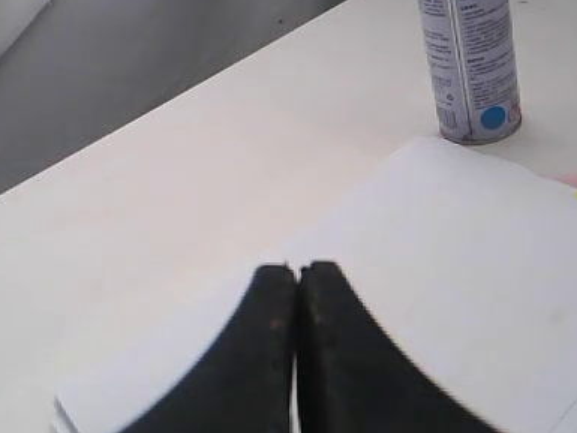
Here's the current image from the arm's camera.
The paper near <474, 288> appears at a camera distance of 0.417m.
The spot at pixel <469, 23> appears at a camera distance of 0.475m.
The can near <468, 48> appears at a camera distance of 0.487m.
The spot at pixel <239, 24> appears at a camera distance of 1.044m.
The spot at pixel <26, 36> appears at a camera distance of 0.864m.
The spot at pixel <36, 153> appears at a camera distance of 0.928m.
